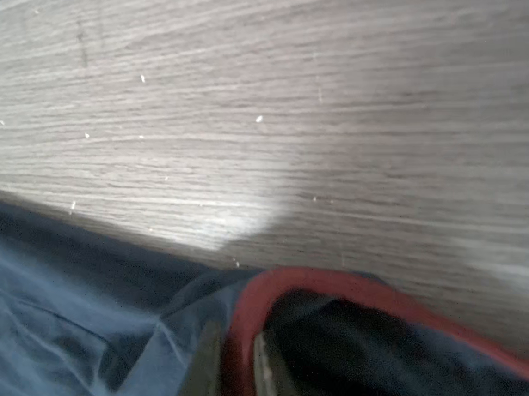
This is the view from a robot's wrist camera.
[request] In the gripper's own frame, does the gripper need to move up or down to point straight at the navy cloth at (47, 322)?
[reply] down
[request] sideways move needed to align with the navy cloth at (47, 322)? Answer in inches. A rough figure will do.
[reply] left 4 inches
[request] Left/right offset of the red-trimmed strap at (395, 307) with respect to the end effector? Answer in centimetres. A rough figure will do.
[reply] right 5 centimetres
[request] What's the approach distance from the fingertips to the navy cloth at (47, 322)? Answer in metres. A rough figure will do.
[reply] 0.06 metres
